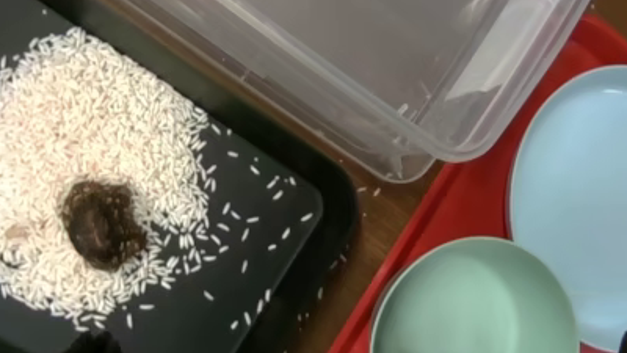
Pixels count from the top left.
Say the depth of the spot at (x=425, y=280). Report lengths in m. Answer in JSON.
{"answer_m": 0.29}
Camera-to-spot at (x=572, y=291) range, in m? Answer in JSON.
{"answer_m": 0.31}
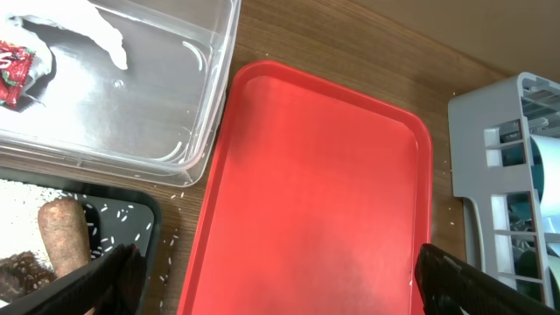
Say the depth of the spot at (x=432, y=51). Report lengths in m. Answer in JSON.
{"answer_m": 0.48}
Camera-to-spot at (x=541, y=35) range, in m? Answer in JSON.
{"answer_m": 0.45}
